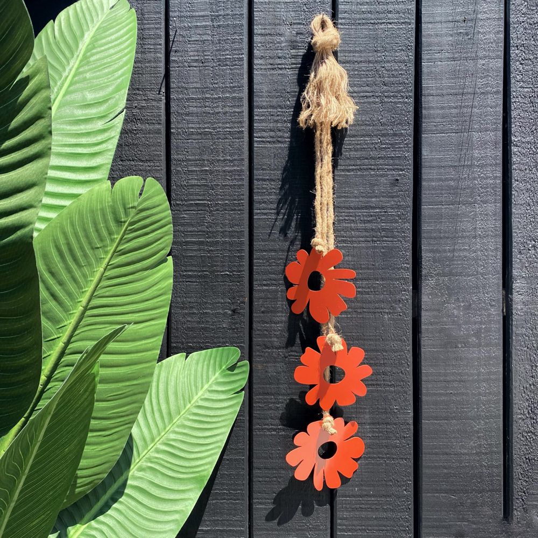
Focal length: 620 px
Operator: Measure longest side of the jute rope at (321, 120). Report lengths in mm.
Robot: I'd say 675 mm.
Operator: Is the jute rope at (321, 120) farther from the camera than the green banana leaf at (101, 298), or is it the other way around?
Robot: The jute rope is more distant.
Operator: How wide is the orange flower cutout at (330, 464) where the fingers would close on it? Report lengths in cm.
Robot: About 11.2 cm.
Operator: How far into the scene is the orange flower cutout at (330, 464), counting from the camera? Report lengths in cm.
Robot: Looks like 99.8 cm.
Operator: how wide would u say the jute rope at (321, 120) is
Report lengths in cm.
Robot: 2.6 cm wide.
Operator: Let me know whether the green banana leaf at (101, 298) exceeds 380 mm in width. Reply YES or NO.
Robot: NO.
